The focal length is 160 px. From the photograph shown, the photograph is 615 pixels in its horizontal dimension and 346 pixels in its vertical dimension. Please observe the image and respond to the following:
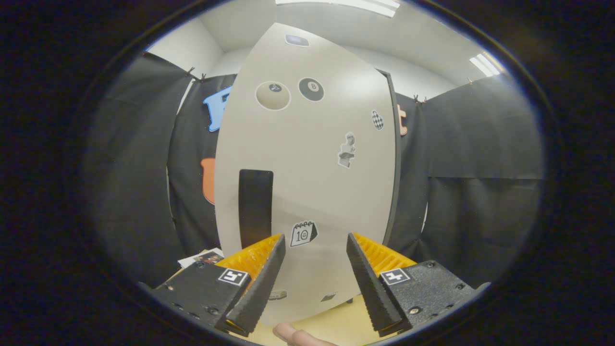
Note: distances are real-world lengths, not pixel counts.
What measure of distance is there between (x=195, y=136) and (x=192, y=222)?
0.61 meters

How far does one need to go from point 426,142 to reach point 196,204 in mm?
1691

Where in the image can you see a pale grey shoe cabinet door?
(312, 159)

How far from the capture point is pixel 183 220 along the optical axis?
715 millimetres

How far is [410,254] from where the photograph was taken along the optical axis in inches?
40.14

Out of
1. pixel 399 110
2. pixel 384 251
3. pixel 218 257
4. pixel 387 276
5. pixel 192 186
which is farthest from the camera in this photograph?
pixel 399 110

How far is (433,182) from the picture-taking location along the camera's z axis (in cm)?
94.3

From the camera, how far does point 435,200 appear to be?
90.8 cm

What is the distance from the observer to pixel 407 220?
100.0cm

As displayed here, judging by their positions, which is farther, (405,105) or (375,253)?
(405,105)

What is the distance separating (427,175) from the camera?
995mm

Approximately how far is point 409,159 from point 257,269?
3.898 feet

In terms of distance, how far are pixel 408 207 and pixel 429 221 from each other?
0.26m

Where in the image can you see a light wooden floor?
(336, 322)

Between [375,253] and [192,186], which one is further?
[192,186]

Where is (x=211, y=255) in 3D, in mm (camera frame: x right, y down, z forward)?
(-478, 413, 547)

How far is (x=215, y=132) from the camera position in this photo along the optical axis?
758 millimetres

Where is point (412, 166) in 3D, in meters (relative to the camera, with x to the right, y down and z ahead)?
(0.740, -0.108, 0.986)

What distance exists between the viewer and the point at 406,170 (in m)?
0.98
